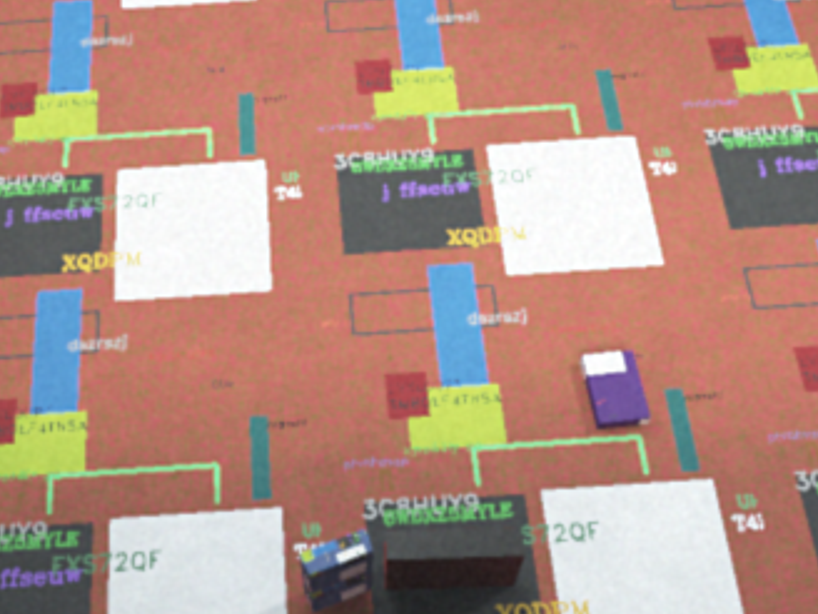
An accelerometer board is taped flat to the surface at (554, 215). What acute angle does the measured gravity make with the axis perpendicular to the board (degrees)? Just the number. 0
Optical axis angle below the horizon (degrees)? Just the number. 59
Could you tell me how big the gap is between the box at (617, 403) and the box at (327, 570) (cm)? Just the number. 24.9
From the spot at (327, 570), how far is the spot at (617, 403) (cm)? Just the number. 32.8
